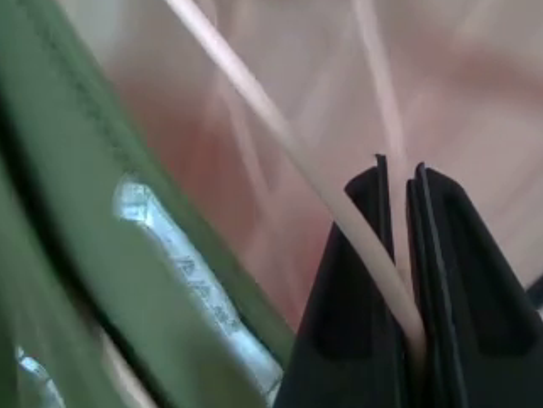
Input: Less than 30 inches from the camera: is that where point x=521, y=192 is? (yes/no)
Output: yes
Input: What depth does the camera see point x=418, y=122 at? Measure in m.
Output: approx. 0.56 metres
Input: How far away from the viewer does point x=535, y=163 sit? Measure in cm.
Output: approx. 55 centimetres
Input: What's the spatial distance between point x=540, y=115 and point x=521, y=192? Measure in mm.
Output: approx. 106 millimetres
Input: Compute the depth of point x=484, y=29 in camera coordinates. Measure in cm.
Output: approx. 46 centimetres
